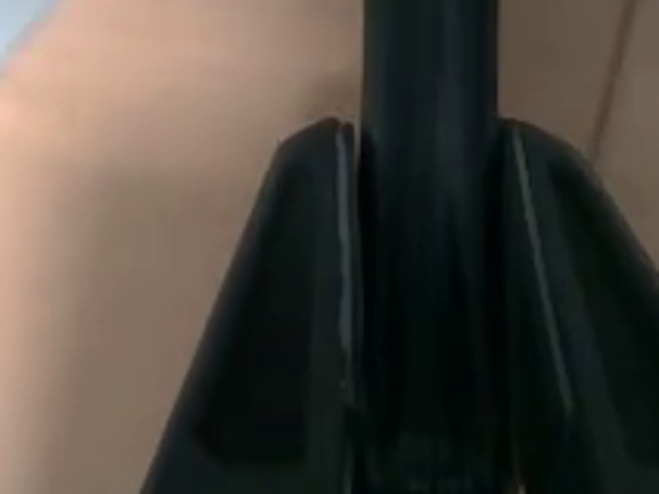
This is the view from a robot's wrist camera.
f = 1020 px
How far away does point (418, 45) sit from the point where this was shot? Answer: ~12.8 centimetres
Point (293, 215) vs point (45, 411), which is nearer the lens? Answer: point (293, 215)
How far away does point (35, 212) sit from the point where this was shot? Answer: ~14.7 centimetres
